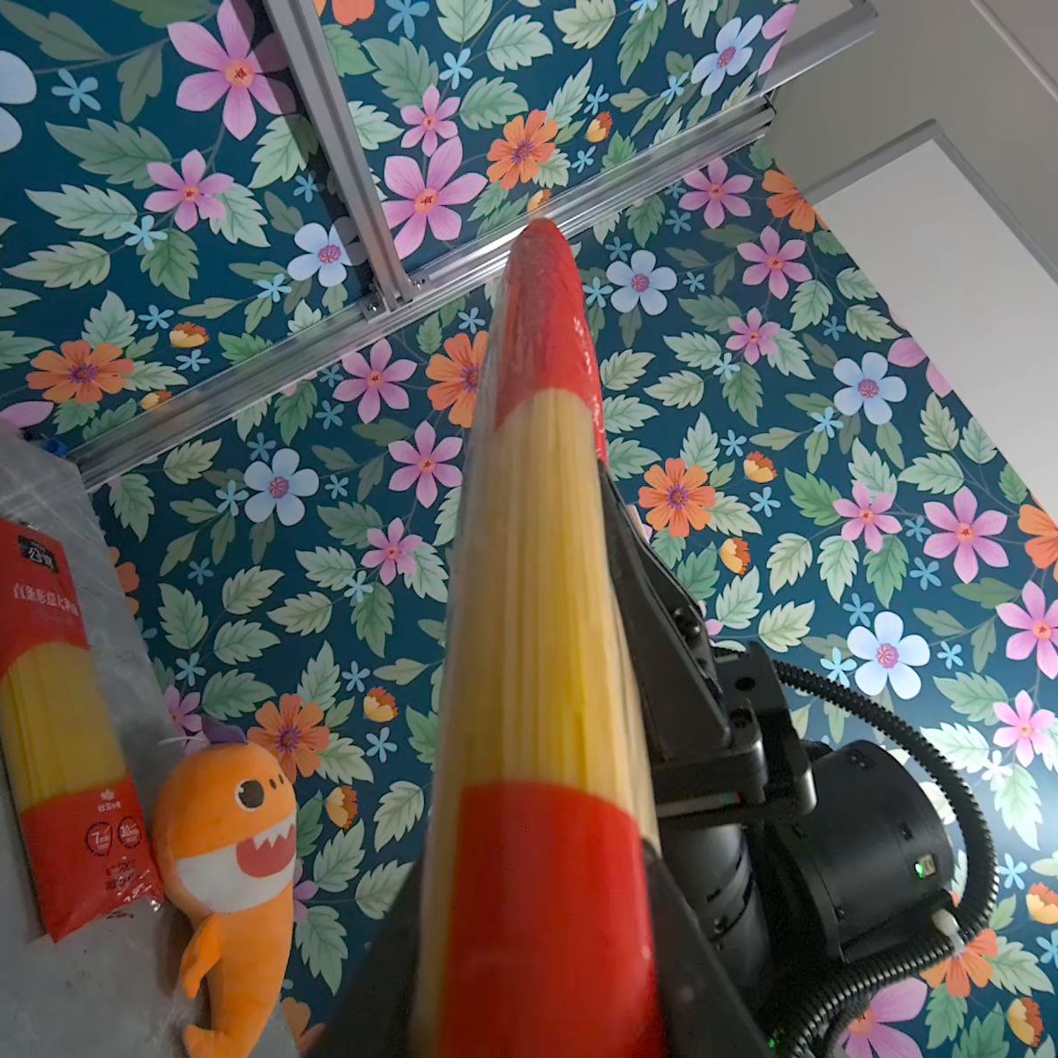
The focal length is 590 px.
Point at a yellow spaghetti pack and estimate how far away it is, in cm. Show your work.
Pixel: (72, 787)
Opposite edges: (9, 521), (104, 915)
Size in the image = √((104 - 9)² + (915 - 521)²) = 405 px
Real size ≈ 28.1 cm
Distance = focal length · real size / size in the image = 590 · 28.1 / 405 = 40.9 cm
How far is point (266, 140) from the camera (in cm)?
49.2
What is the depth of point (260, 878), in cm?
45.8
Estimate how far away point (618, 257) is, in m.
0.755
